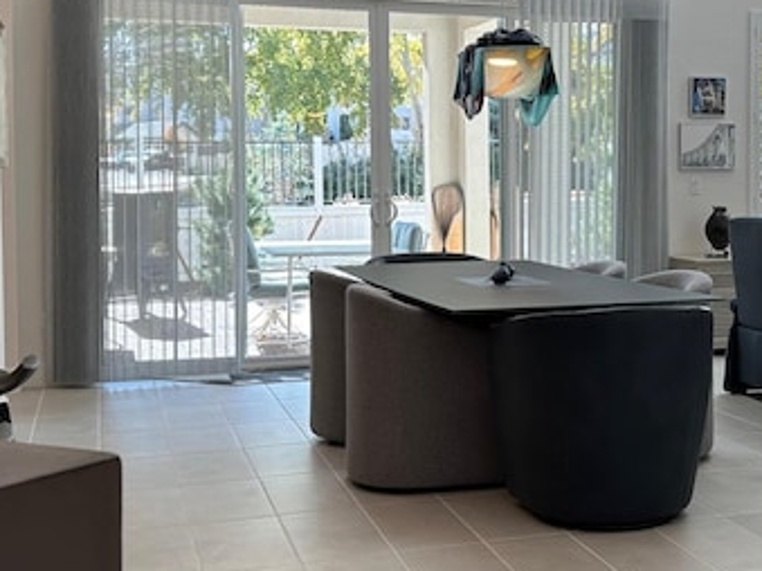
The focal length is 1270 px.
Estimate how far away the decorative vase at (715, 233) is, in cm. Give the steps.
Endpoints: (717, 205), (717, 254)
Real span ≈ 32.7 cm
Apparent span = 254 − 205 = 49 px
Depth = focal length × real span / apparent span = 1270 × 32.7 / 49 = 847.5 cm
